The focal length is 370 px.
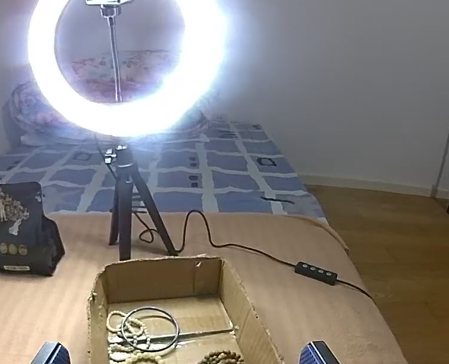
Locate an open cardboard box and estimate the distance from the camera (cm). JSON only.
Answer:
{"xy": [255, 330], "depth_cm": 36.9}

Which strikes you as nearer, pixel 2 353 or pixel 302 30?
pixel 2 353

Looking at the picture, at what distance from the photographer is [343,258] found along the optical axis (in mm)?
631

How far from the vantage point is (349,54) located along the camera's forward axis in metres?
1.69

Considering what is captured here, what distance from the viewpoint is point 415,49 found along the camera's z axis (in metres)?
1.68

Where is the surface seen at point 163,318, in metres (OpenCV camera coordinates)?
(-0.076, 0.170, 0.433)

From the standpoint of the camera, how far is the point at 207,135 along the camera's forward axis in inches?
56.54

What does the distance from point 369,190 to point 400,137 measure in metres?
0.35

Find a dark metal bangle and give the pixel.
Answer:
(154, 327)

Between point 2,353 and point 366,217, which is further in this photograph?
point 366,217

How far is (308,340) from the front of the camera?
42.5 cm

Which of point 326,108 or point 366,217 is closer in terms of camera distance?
point 366,217

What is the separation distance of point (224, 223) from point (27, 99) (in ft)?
2.96

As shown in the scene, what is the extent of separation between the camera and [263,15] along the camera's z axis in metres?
1.61

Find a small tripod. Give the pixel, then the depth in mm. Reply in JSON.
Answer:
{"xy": [123, 195], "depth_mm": 509}

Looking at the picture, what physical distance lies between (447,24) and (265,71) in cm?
111.3

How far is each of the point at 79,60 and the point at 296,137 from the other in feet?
3.63

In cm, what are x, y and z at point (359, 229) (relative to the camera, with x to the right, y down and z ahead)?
(58.5, 18.4, 149.9)

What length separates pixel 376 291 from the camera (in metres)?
1.09

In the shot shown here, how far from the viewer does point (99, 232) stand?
64.2 centimetres
